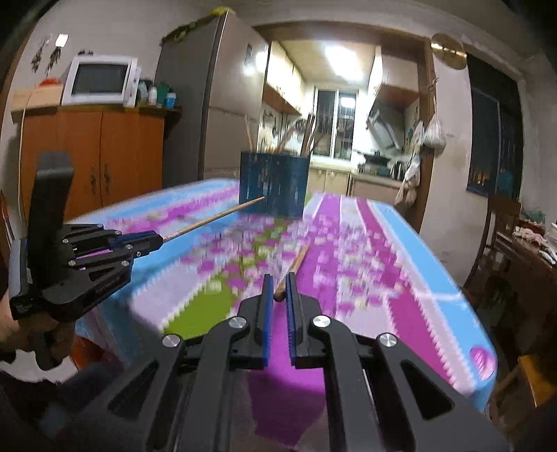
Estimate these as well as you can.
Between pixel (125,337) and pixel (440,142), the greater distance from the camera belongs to pixel (440,142).
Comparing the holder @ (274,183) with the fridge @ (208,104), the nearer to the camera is the holder.
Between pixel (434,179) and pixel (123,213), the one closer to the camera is pixel (123,213).
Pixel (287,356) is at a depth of 142 mm.
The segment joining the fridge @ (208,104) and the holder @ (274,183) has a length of 833 mm.
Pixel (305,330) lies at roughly 77 mm from the camera.
